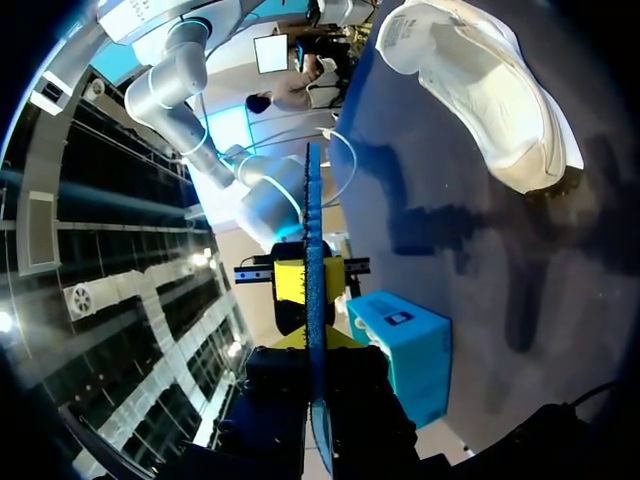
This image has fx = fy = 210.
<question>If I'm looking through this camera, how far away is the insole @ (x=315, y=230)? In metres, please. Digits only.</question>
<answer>0.09</answer>
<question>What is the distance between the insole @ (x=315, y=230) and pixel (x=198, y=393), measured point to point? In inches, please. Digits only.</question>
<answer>245</answer>
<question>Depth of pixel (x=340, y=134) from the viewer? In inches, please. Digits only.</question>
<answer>28</answer>
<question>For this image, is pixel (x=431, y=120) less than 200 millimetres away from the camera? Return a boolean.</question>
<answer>false</answer>
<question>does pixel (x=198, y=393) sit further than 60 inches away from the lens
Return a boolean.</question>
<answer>true</answer>
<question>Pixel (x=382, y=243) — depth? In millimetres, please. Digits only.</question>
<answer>621</answer>
